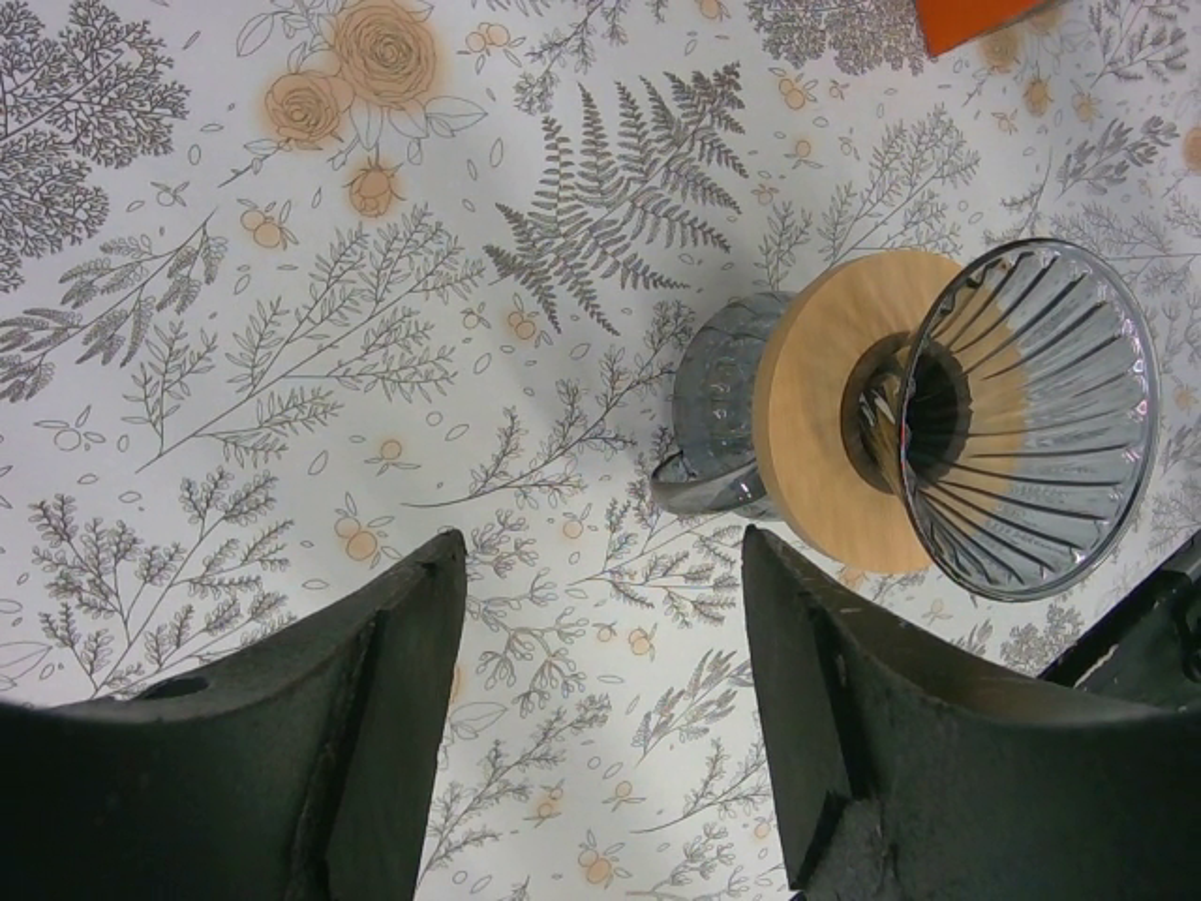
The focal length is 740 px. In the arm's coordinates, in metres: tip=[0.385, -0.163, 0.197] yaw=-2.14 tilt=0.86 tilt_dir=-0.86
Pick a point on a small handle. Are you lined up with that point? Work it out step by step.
Small handle: pixel (685, 496)
Spot straight below the gripper: (472, 478)
Gap right in the picture ≈ 0.078 m
Gap up in the picture ≈ -0.006 m
Picture right, in the arm's axes = (cos(yaw), sin(yaw)) = (cos(-2.14), sin(-2.14)) = (-0.539, -0.842)
Picture up, in the arm's axes = (-sin(yaw), cos(yaw)) = (0.842, -0.539)
Move = gap right · picture right + gap up · picture up = 0.078 · (-0.539, -0.842) + (-0.006) · (0.842, -0.539) = (-0.047, -0.062) m
Target = tip + move = (0.385, -0.163) + (-0.047, -0.062) = (0.338, -0.225) m
Length of the move = √((-0.047)² + (-0.062)²) = 0.078 m
Lined up (within 0.02 m)? 0.078 ≥ 0.02, so no
